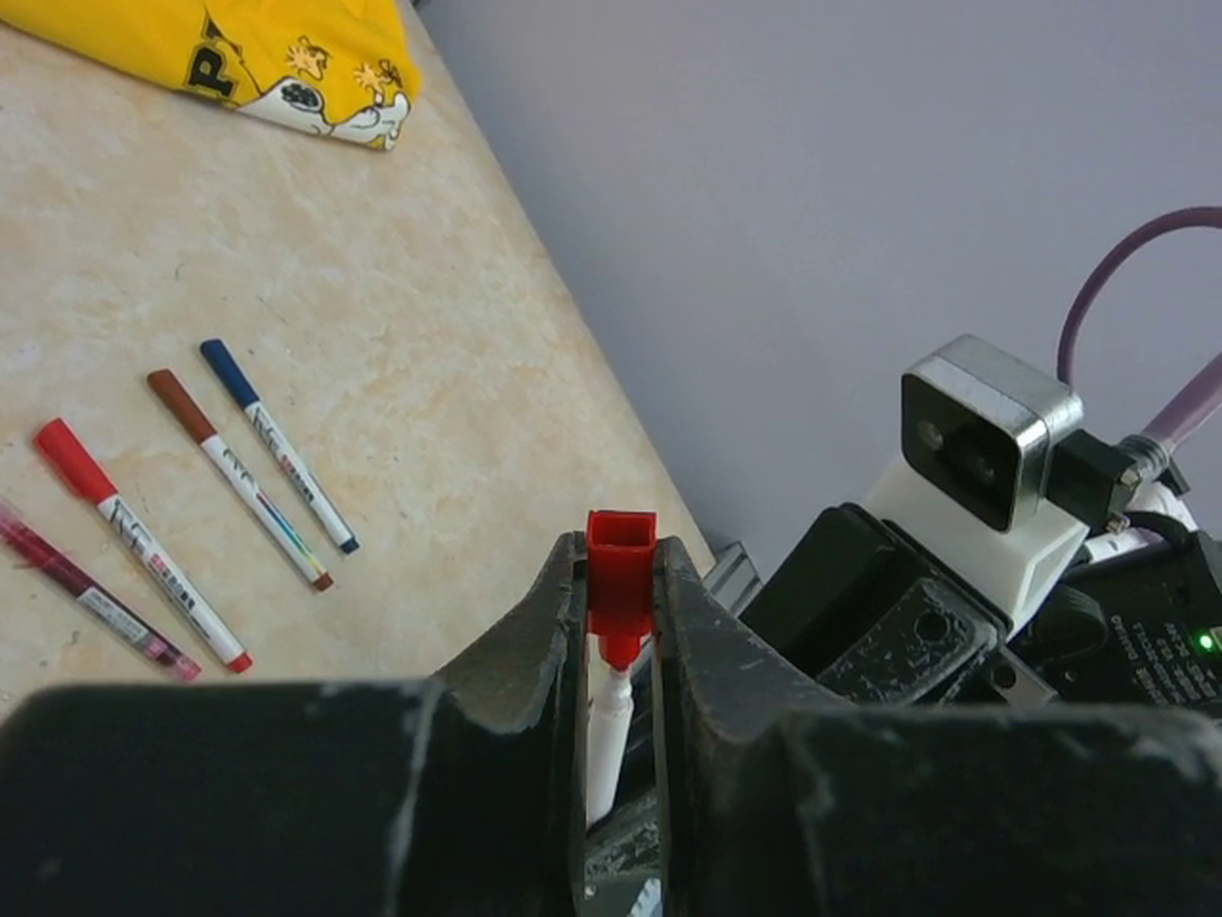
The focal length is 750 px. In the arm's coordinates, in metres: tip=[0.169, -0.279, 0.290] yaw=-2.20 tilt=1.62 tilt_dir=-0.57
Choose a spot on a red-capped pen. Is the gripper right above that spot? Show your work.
Red-capped pen: pixel (140, 547)
Where the gripper would land: (625, 556)
Gap right in the picture ≈ -0.038 m
Gap up in the picture ≈ 0.112 m
Picture right, in the arm's axes = (cos(yaw), sin(yaw)) = (cos(-2.20), sin(-2.20)) = (-0.589, -0.808)
Picture up, in the arm's axes = (-sin(yaw), cos(yaw)) = (0.808, -0.589)
Move = gap right × picture right + gap up × picture up = -0.038 × (-0.589, -0.808) + 0.112 × (0.808, -0.589) = (0.113, -0.035) m
Target = tip + move = (0.169, -0.279) + (0.113, -0.035) = (0.282, -0.314) m
Length of the move = √(0.113² + (-0.035)²) = 0.118 m
Lined up (within 0.02 m)? 0.118 ≥ 0.02, so no
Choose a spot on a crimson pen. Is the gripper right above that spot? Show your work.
Crimson pen: pixel (96, 608)
Where the gripper would land: (625, 556)
Gap right in the picture ≈ -0.040 m
Gap up in the picture ≈ 0.079 m (as if seen from straight overhead; perspective puts the point's pixel below the landing spot)
Picture right, in the arm's axes = (cos(yaw), sin(yaw)) = (cos(-2.20), sin(-2.20)) = (-0.589, -0.808)
Picture up, in the arm's axes = (-sin(yaw), cos(yaw)) = (0.808, -0.589)
Move = gap right × picture right + gap up × picture up = -0.040 × (-0.589, -0.808) + 0.079 × (0.808, -0.589) = (0.087, -0.014) m
Target = tip + move = (0.169, -0.279) + (0.087, -0.014) = (0.256, -0.293) m
Length of the move = √(0.087² + (-0.014)²) = 0.088 m
Lined up (within 0.02 m)? 0.088 ≥ 0.02, so no
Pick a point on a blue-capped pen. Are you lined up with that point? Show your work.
Blue-capped pen: pixel (279, 449)
Where the gripper would land: (625, 556)
Gap right in the picture ≈ -0.001 m
Gap up in the picture ≈ 0.202 m
Picture right, in the arm's axes = (cos(yaw), sin(yaw)) = (cos(-2.20), sin(-2.20)) = (-0.589, -0.808)
Picture up, in the arm's axes = (-sin(yaw), cos(yaw)) = (0.808, -0.589)
Move = gap right × picture right + gap up × picture up = -0.001 × (-0.589, -0.808) + 0.202 × (0.808, -0.589) = (0.164, -0.118) m
Target = tip + move = (0.169, -0.279) + (0.164, -0.118) = (0.333, -0.397) m
Length of the move = √(0.164² + (-0.118)²) = 0.202 m
Lined up (within 0.02 m)? 0.202 ≥ 0.02, so no
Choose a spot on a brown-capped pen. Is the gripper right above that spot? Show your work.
Brown-capped pen: pixel (239, 480)
Where the gripper would land: (625, 556)
Gap right in the picture ≈ -0.013 m
Gap up in the picture ≈ 0.171 m
Picture right, in the arm's axes = (cos(yaw), sin(yaw)) = (cos(-2.20), sin(-2.20)) = (-0.589, -0.808)
Picture up, in the arm's axes = (-sin(yaw), cos(yaw)) = (0.808, -0.589)
Move = gap right × picture right + gap up × picture up = -0.013 × (-0.589, -0.808) + 0.171 × (0.808, -0.589) = (0.146, -0.090) m
Target = tip + move = (0.169, -0.279) + (0.146, -0.090) = (0.315, -0.369) m
Length of the move = √(0.146² + (-0.090)²) = 0.172 m
Lined up (within 0.02 m)? 0.172 ≥ 0.02, so no
